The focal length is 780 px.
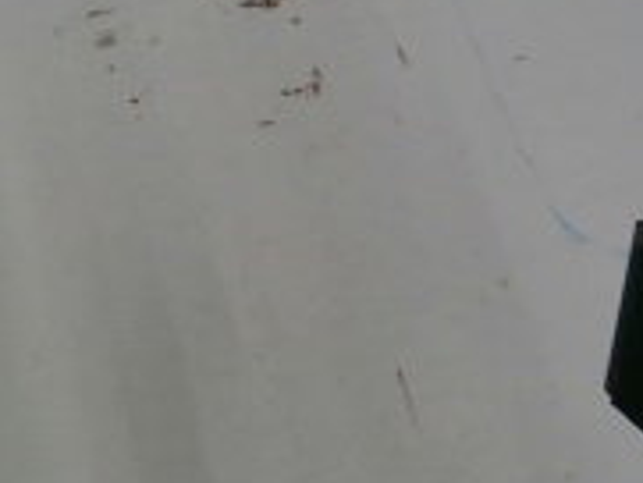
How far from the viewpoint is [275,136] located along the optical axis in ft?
0.788

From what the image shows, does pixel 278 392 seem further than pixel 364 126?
No

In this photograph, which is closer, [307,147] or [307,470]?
[307,470]

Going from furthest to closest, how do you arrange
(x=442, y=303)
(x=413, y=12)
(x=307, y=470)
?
(x=413, y=12)
(x=442, y=303)
(x=307, y=470)

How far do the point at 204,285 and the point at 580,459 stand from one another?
0.382 ft

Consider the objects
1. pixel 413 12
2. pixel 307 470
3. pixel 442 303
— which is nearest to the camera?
pixel 307 470

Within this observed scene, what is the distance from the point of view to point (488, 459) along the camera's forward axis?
230 millimetres

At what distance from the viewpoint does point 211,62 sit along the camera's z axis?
0.793 feet

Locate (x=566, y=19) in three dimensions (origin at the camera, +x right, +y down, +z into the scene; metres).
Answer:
(0.080, -0.075, 0.274)

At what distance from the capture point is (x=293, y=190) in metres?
0.237

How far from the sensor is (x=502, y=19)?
26.9cm

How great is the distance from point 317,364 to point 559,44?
0.445 ft

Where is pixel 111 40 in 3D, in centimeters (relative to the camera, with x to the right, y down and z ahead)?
(-6.6, -6.4, 23.6)

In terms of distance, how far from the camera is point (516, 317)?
243 millimetres

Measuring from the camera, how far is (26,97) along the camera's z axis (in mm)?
225

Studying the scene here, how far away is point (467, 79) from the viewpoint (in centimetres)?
26.0

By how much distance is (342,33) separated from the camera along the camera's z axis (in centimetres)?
25.4

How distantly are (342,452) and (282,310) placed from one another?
42 millimetres

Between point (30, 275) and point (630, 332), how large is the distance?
164 millimetres

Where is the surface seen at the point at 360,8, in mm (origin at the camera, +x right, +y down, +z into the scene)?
(12, -77, 258)

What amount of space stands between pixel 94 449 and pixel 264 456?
47mm

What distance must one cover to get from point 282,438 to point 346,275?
5.1 cm

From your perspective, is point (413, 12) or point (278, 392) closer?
point (278, 392)
